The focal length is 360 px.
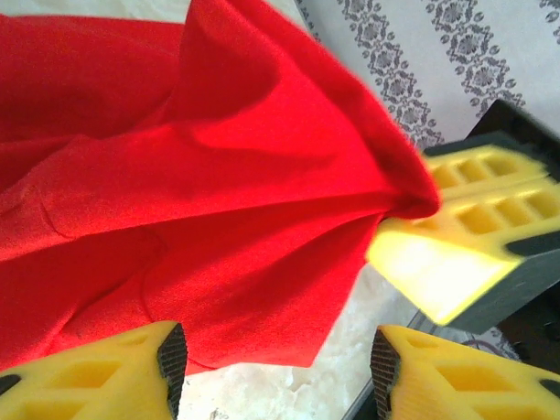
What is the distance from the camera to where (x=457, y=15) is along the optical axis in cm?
59.1

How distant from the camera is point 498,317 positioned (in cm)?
12.5

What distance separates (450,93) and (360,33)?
21.2cm

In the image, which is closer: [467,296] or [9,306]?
[467,296]

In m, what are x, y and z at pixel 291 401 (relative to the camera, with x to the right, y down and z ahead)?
(0.012, 0.197, 0.370)

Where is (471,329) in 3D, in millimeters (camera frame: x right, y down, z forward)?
(68, 43, 128)

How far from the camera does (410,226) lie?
0.347 feet

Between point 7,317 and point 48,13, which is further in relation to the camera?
point 48,13

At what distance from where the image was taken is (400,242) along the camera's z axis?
0.11 m

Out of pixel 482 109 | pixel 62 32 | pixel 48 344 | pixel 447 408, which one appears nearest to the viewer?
pixel 447 408

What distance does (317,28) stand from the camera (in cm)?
74.7

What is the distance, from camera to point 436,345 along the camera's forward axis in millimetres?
78

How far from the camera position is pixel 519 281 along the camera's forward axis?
0.11 meters

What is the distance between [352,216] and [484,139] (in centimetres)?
6.5

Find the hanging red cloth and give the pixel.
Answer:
(172, 170)

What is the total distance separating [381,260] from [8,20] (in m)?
0.33

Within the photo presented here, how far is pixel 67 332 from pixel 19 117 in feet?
0.55

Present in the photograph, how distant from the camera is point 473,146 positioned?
0.13m
